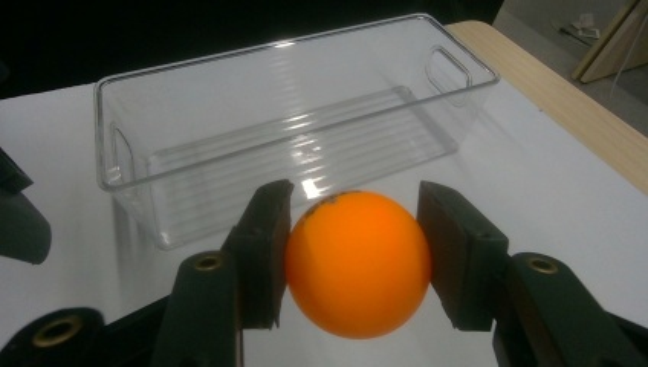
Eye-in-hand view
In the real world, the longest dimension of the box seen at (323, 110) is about 24.5cm.
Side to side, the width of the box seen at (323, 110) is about 11.9cm.
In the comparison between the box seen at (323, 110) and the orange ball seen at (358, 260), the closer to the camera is the orange ball.
